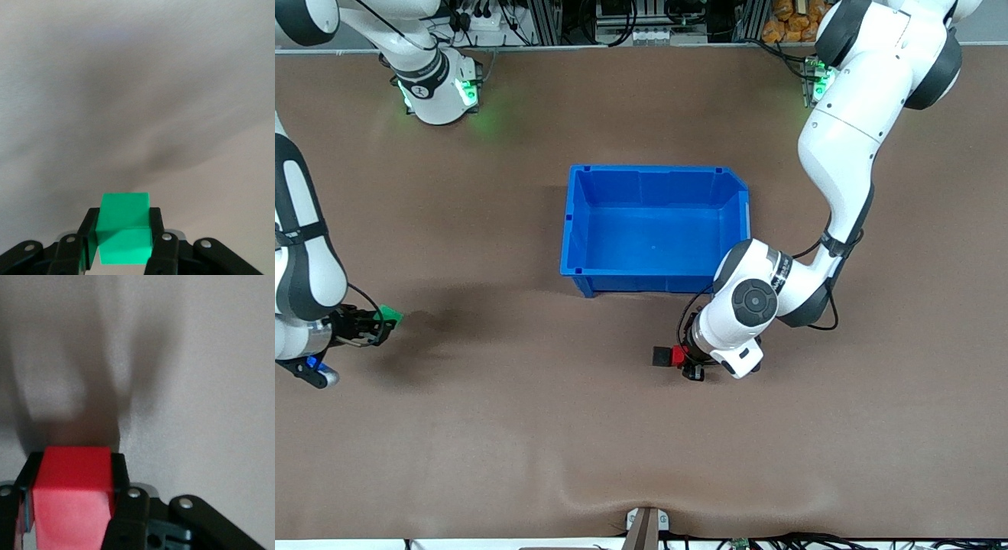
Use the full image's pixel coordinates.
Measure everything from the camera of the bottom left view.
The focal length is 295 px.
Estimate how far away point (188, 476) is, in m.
0.166
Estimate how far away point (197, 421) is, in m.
0.152
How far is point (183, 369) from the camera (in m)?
0.140
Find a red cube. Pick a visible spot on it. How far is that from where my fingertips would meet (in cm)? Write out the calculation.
Where the fingertips would meet: pixel (77, 482), depth ≈ 16.4 cm
Red cube: pixel (73, 493), depth ≈ 12.1 cm
Forward = object depth - fingertip depth = 12.1 - 16.4 = -4.3 cm
Right of the fingertips ≈ 0.1 cm
Down from the fingertips ≈ -1.2 cm
Straight-line distance = sqrt(forward^2 + right^2 + down^2) = sqrt((-4.3)^2 + 0.1^2 + (-1.2)^2) = 4.5 cm
